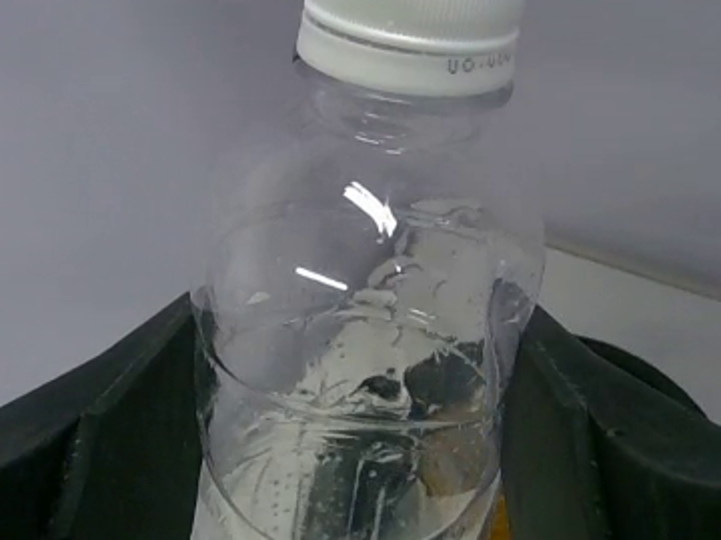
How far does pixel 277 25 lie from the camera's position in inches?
26.22

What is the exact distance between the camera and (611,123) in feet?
1.950

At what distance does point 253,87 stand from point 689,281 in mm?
405

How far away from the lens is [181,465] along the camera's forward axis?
0.403 feet

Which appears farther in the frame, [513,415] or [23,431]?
[513,415]

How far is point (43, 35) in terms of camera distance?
0.554 m

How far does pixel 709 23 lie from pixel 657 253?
26.5 cm

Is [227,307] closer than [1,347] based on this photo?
Yes

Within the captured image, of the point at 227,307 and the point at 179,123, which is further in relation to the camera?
the point at 179,123

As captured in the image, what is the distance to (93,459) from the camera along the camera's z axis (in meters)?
0.086

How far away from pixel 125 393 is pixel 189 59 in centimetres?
57.4

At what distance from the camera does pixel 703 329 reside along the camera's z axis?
622 millimetres

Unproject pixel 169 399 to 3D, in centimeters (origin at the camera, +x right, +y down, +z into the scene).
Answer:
(-2.7, 1.8, 11.6)

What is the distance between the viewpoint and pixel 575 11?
1.728 ft

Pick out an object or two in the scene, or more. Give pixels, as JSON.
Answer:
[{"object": "clear bottle", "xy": [369, 317]}]

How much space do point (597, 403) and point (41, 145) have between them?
1.857 ft

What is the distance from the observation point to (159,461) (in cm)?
11.1

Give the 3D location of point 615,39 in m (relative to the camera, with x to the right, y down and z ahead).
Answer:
(0.174, -0.157, 0.521)
